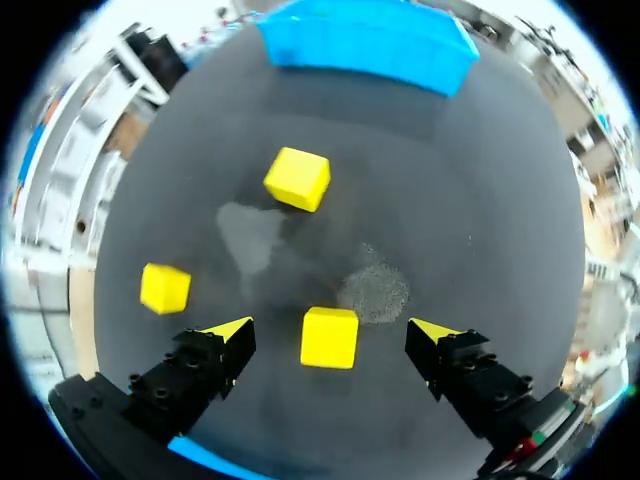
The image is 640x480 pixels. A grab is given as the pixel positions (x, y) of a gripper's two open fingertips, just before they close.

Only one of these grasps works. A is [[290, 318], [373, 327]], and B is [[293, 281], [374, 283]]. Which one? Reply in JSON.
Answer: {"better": "A", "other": "misses"}

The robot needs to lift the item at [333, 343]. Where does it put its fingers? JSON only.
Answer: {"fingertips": [[290, 329], [370, 334]]}

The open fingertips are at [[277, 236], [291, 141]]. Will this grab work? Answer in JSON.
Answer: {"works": true}

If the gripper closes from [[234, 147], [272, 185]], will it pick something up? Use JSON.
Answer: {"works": false, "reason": "finger_hits_object"}

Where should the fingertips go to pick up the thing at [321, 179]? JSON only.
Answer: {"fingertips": [[263, 161], [359, 186]]}

